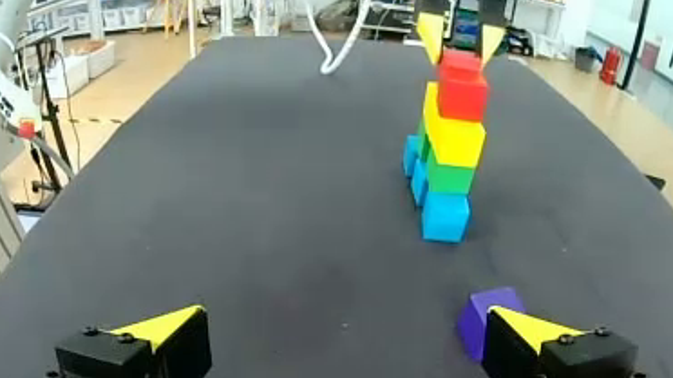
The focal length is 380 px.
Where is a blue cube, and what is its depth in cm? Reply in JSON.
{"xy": [447, 210], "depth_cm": 27.7}
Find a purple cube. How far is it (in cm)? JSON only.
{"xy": [471, 322], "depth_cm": 20.5}
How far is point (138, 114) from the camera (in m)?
0.424
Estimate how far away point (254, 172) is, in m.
0.344
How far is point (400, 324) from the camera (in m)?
0.224
